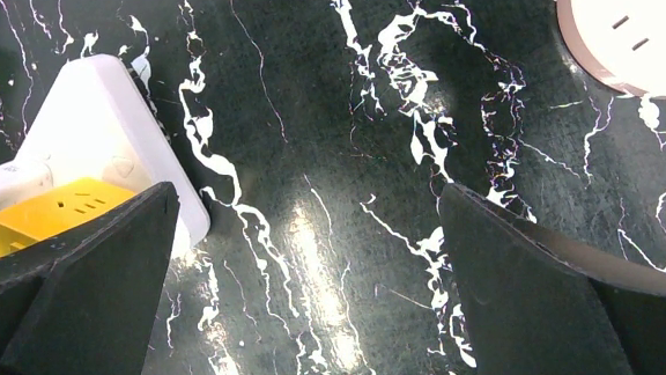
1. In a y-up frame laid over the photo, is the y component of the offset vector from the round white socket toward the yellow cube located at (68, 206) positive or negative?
Negative.
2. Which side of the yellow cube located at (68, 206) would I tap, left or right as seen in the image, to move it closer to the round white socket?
Left.
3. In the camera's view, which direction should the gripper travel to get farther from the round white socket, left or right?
Left.
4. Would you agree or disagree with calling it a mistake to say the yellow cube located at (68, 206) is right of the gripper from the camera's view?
Agree.
